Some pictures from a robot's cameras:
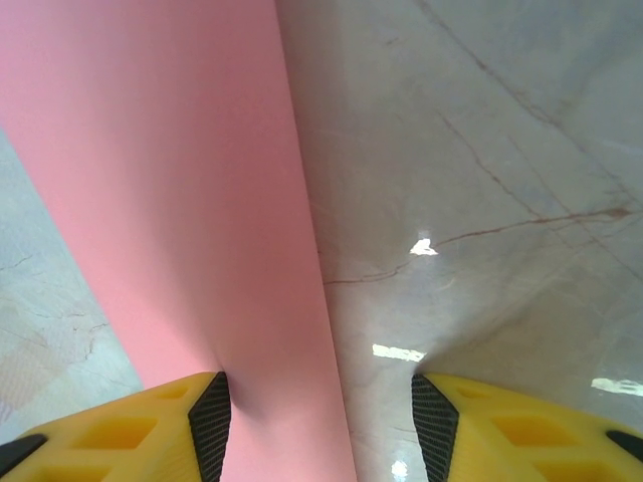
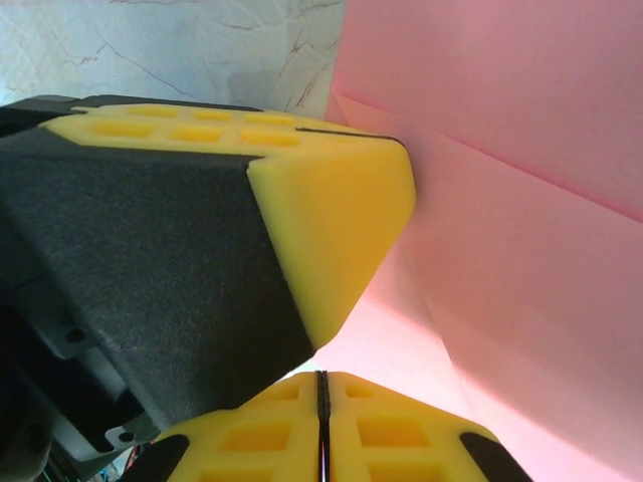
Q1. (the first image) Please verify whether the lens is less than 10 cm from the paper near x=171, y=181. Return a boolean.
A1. true

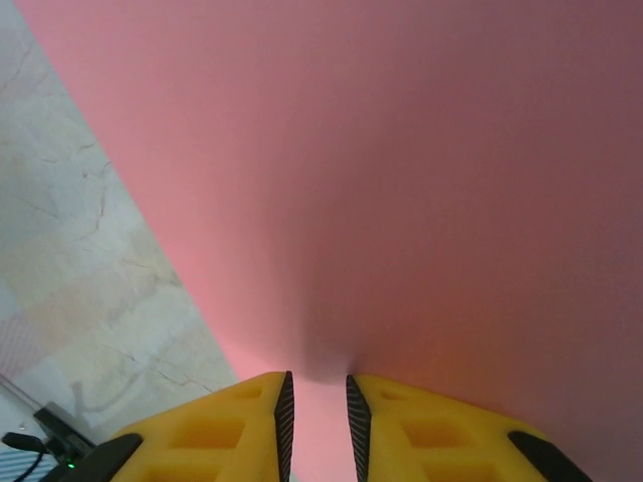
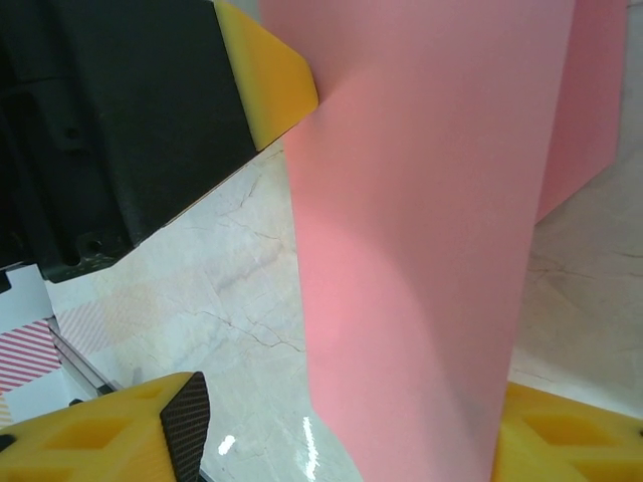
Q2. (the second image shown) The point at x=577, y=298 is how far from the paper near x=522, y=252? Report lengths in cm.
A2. Somewhere around 1.3 cm.

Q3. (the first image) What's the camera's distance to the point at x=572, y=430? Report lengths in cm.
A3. The camera is 6.1 cm from the point at x=572, y=430.

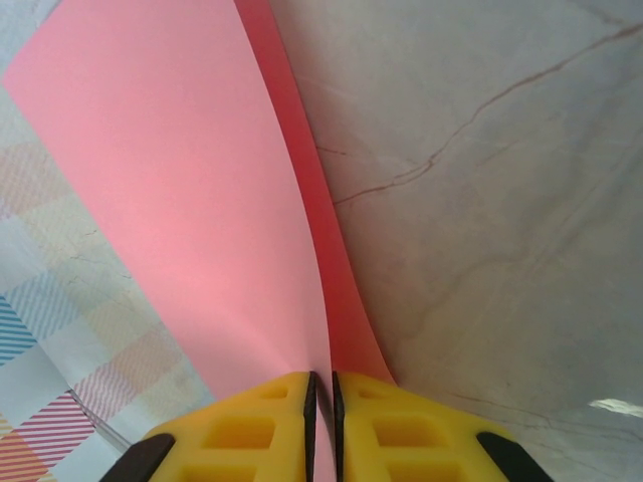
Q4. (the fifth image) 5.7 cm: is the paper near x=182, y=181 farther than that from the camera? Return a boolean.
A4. true

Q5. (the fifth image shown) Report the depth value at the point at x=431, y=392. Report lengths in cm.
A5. That's 8.8 cm.

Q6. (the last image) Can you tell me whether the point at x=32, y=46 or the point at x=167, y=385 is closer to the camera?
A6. Should be the point at x=32, y=46.

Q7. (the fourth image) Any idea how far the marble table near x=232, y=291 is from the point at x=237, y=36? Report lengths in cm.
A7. Roughly 13.0 cm.

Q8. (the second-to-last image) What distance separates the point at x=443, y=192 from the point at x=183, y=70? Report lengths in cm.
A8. approx 7.0 cm

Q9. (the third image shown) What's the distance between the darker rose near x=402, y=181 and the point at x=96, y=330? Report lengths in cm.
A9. About 17.2 cm.

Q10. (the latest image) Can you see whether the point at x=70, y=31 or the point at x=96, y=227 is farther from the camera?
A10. The point at x=96, y=227 is further away.

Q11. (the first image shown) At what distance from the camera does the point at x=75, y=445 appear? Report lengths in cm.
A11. Roughly 6.0 cm.

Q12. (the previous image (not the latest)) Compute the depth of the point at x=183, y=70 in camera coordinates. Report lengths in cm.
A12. The point at x=183, y=70 sits about 8.6 cm away.

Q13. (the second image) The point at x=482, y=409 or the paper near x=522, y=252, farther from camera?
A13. The point at x=482, y=409 is further away.

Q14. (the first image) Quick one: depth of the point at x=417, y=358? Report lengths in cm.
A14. Approximately 8.7 cm.

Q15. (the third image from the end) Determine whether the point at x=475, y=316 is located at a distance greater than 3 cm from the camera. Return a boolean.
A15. true

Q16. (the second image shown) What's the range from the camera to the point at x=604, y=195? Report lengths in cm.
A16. The point at x=604, y=195 sits about 6.4 cm away.

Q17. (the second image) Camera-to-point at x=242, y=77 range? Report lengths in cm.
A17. Around 10.5 cm.

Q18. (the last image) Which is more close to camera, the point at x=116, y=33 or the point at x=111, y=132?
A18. I'd say the point at x=116, y=33.

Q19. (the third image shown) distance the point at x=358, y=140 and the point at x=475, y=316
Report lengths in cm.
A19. Around 3.4 cm.

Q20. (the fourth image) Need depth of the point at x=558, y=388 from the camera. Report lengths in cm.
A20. It's 10.1 cm away.

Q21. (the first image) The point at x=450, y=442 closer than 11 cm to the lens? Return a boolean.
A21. true

